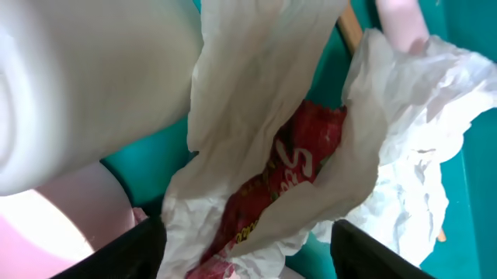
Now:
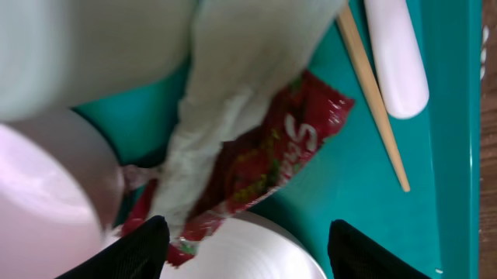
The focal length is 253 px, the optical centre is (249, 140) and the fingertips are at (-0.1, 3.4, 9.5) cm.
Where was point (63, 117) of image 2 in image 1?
[85, 172]
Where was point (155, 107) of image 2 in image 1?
[166, 150]
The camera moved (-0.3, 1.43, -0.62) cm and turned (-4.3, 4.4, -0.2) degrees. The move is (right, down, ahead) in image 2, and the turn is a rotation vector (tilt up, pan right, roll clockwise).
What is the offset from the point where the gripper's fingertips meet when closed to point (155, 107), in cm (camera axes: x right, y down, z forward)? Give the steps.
Same point in image 1: (166, 150)
Lens distortion: small
Corrected for the turn = (166, 150) rotated by (4.3, -4.4, 0.2) degrees = (144, 131)
Disparity in y = 131 - 107 = 24 px
Pixels from centre = 131 - 140 = -9 px
Depth = (focal length · move down - pixels from centre · move ahead) / disparity = (253 · 1.43 - (-9) · (-0.62)) / 24 = (361.79 - 5.58) / 24 = 356.21 / 24 = 14.8 cm
Right of the camera = (x - centre x) · depth / focal length = (155 - 249) · 14.8 / 253 = -5.5 cm
Down from the camera = (y - centre y) · depth / focal length = (107 - 140) · 14.8 / 253 = -1.9 cm
From the fingertips = (right, down, depth) - fingertips = (-5.5, -1.9, 14.8) - (-0.1, 3.4, 9.5) = (-5.4, -5.3, 5.3) cm
Between the fingers? no
